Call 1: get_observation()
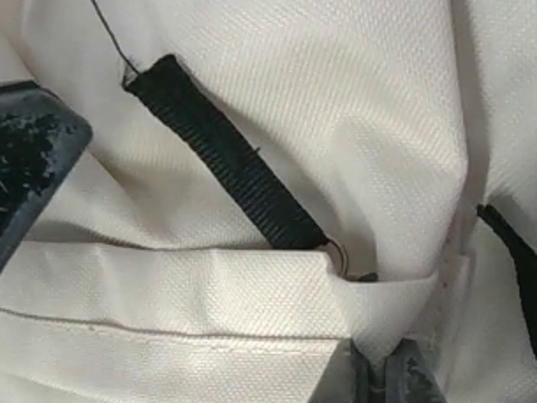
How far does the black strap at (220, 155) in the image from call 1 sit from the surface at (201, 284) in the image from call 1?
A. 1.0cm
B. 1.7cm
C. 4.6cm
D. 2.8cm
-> D.
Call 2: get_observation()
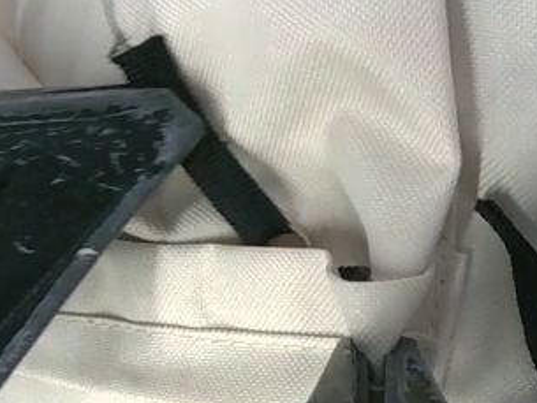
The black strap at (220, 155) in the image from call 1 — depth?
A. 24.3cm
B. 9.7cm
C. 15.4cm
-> C.
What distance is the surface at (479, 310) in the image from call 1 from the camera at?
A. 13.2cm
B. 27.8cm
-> A.
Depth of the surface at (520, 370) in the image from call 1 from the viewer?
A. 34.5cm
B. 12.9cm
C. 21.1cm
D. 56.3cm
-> B.
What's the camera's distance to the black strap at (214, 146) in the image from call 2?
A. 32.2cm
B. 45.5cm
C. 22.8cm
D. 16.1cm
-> D.
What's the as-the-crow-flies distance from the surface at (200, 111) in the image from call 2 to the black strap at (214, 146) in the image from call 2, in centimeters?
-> 0.8cm
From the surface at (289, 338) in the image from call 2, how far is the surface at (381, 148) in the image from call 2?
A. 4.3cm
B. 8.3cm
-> A.
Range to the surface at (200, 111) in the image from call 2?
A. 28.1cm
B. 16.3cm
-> B.
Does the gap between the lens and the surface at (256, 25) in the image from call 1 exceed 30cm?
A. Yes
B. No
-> B.
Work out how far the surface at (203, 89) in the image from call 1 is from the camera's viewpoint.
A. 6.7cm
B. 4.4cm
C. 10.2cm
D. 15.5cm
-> D.
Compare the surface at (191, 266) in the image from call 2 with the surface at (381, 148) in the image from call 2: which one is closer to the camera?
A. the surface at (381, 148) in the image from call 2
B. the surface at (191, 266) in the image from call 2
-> A.
